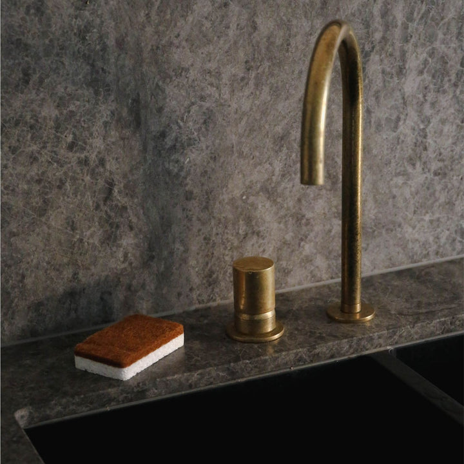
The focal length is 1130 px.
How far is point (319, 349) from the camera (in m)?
1.18
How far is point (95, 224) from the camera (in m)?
1.19
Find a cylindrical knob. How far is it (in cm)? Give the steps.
Pixel: (254, 301)
Edge pixels: (252, 256), (255, 341)
Size in the image = √((255 − 252)² + (341 − 256)²) = 85 px
True size ≈ 8.8 cm
Depth = focal length × true size / size in the image = 1130 × 8.8 / 85 = 117.0 cm
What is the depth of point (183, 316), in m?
1.25
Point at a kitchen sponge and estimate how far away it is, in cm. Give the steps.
Pixel: (128, 346)
Edge pixels: (75, 361), (182, 329)
Size in the image = √((182 − 75)² + (361 − 329)²) = 112 px
True size ≈ 11.2 cm
Depth = focal length × true size / size in the image = 1130 × 11.2 / 112 = 113.0 cm
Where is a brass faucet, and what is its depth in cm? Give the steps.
Pixel: (350, 154)
Edge pixels: (329, 23), (352, 319)
Size in the image = √((352 − 329)² + (319 − 23)²) = 297 px
True size ≈ 30.6 cm
Depth = focal length × true size / size in the image = 1130 × 30.6 / 297 = 116.4 cm
